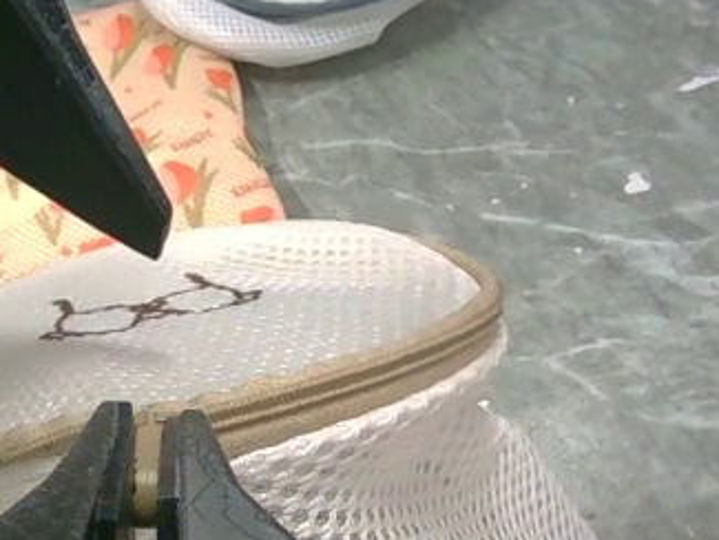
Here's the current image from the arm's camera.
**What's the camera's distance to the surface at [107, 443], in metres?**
about 0.116 metres

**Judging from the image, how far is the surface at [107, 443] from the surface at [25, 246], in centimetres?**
about 34.6 centimetres

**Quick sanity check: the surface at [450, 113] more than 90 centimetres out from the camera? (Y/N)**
N

